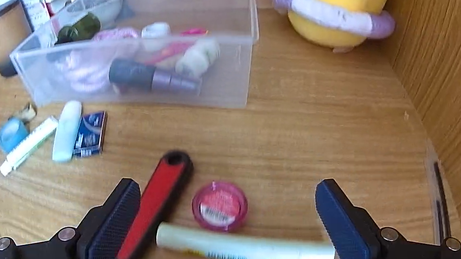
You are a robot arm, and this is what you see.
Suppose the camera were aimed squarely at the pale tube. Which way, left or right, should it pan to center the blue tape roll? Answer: left
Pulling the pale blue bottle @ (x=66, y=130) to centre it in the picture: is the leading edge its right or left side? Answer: right
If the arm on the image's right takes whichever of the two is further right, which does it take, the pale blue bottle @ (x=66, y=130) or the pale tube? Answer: the pale tube
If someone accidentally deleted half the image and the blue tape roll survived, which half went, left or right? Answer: right
